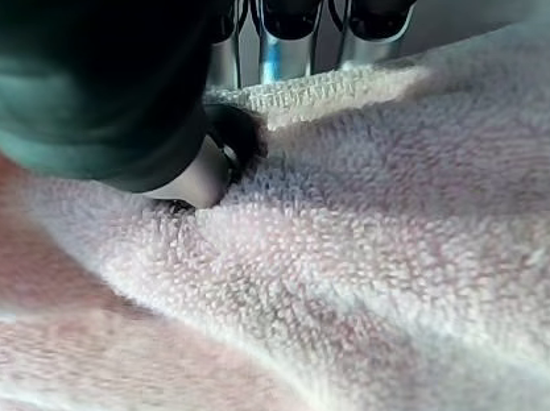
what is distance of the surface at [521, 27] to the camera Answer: 123 mm
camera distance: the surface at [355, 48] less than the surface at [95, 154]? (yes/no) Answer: No
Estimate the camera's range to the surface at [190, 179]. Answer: 77 mm
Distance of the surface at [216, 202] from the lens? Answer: 86 mm
